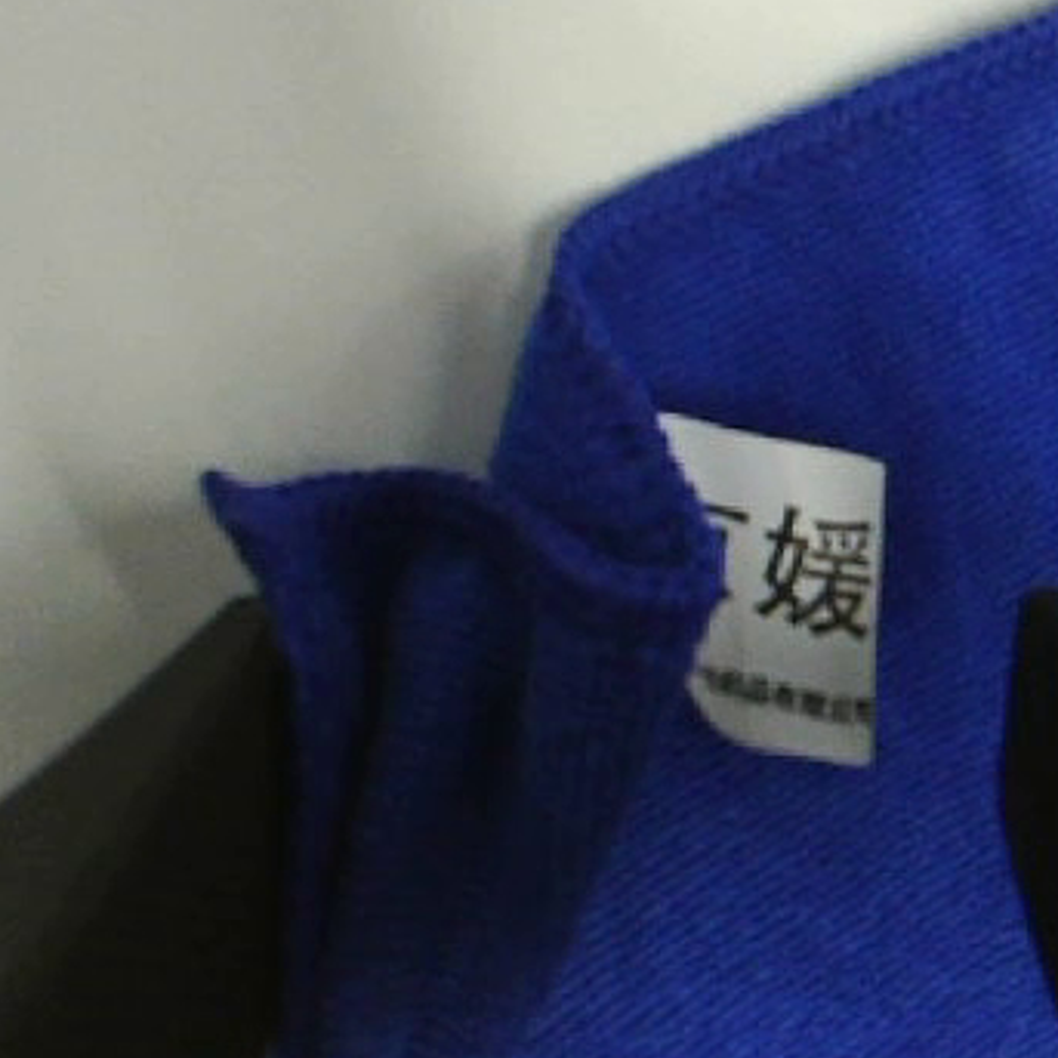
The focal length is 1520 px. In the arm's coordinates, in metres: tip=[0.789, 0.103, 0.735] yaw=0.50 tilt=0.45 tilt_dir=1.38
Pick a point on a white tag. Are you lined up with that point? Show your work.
White tag: pixel (791, 593)
Going straight down, the gripper lands at: (644, 701)
Error right in the image ≈ 0.013 m
Error up in the image ≈ 0.008 m
Image right, in the arm's axes = (cos(yaw), sin(yaw)) = (cos(0.50), sin(0.50)) = (0.878, 0.479)
Image up, in the arm's axes = (-sin(yaw), cos(yaw)) = (-0.479, 0.878)
Move = error right × image right + error up × image up = 0.013 × (0.878, 0.479) + 0.008 × (-0.479, 0.878) = (0.008, 0.013) m
Goal = tip + move = (0.789, 0.103) + (0.008, 0.013) = (0.797, 0.116) m
Length of the move = √(0.008² + 0.013²) = 0.015 m
Lined up (within 0.02 m)? 0.015 < 0.02, so yes
